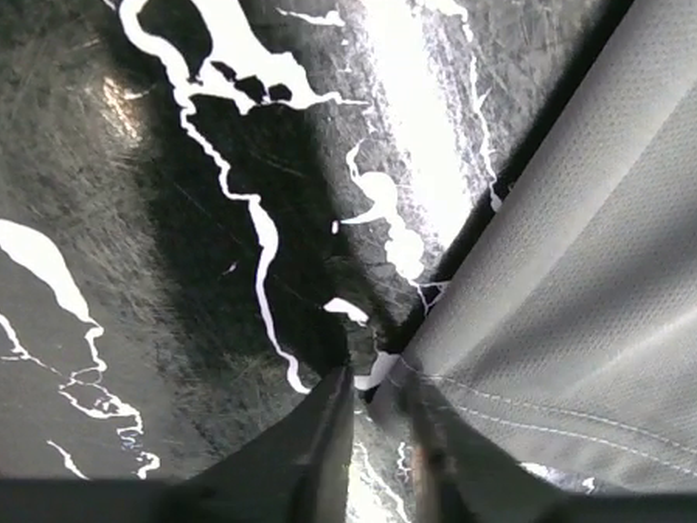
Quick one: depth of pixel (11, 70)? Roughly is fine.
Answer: About 0.11 meters
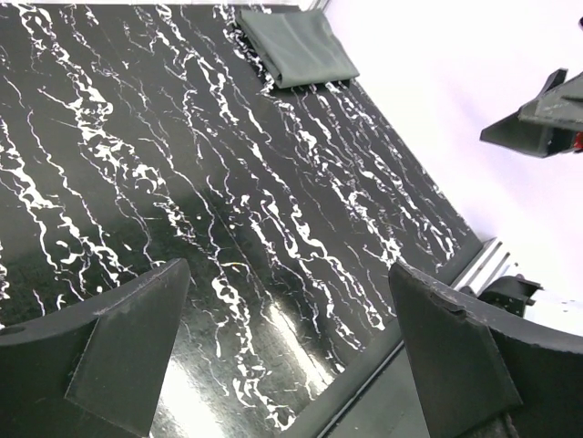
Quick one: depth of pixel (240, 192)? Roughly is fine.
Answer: About 0.55 meters
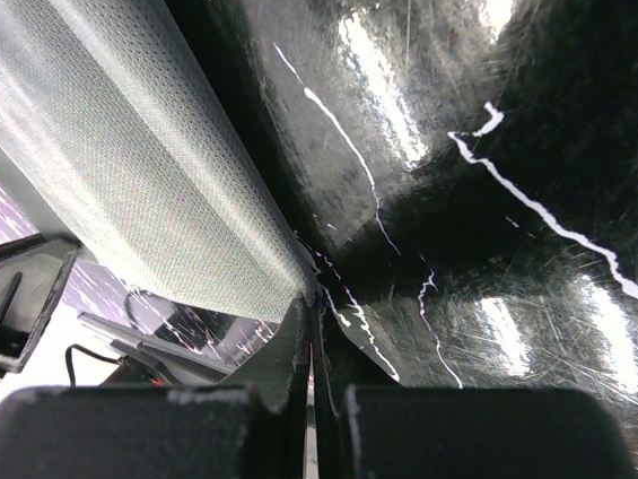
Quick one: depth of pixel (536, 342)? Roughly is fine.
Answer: About 0.10 meters
